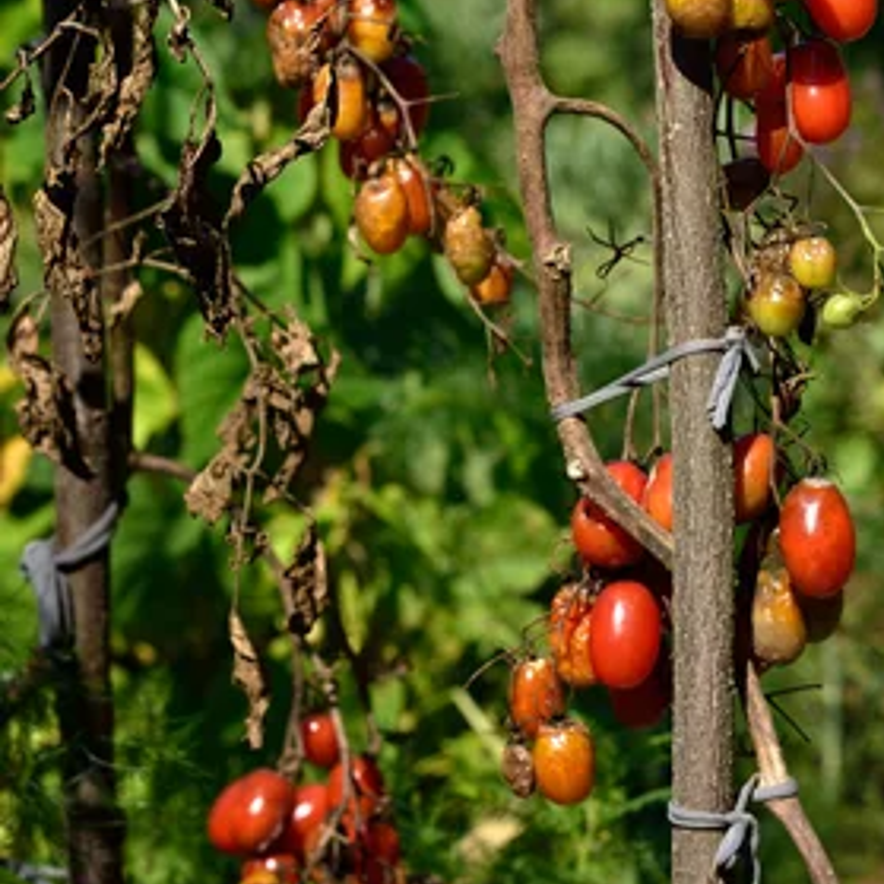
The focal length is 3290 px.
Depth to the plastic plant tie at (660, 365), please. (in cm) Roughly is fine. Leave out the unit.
116
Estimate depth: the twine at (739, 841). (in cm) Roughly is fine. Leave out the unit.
115
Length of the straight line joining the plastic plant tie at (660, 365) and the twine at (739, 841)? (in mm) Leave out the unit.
168
